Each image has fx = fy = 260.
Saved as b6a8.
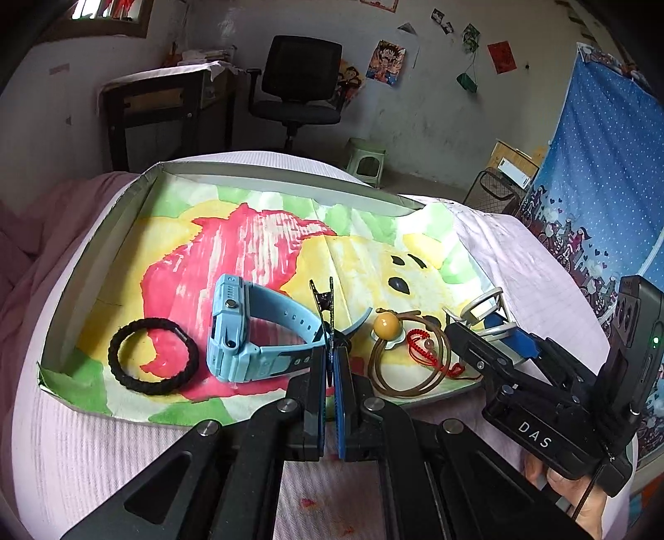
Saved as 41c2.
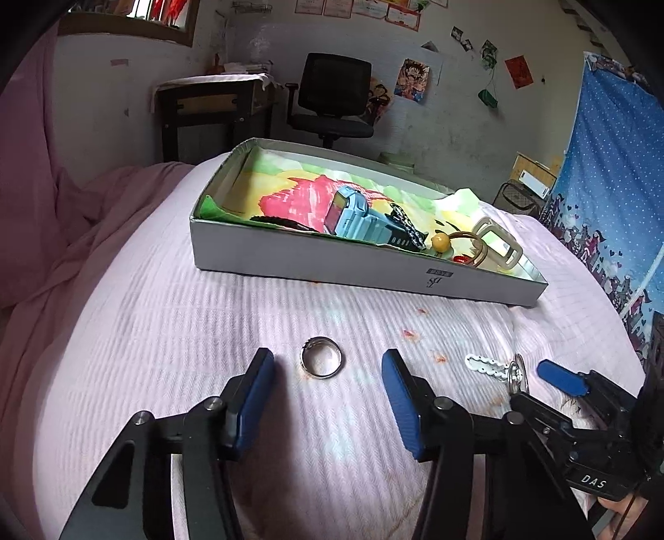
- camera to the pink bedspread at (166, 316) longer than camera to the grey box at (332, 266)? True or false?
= false
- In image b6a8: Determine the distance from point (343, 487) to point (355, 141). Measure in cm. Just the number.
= 186.9
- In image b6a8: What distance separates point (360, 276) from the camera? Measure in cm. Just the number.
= 21.9
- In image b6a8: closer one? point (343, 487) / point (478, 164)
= point (343, 487)
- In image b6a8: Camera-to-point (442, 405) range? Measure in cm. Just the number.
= 15.6
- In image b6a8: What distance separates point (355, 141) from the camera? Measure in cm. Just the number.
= 157.0
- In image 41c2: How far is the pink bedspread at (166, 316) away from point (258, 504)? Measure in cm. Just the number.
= 10.7
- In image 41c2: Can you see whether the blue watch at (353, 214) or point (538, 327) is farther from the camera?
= point (538, 327)
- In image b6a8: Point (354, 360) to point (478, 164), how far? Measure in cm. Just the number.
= 281.3
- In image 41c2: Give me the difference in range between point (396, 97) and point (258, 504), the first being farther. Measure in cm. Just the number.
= 151.2
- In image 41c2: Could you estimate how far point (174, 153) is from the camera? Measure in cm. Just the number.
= 75.5
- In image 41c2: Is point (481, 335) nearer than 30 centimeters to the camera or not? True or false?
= true
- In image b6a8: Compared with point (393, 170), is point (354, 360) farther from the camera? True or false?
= false
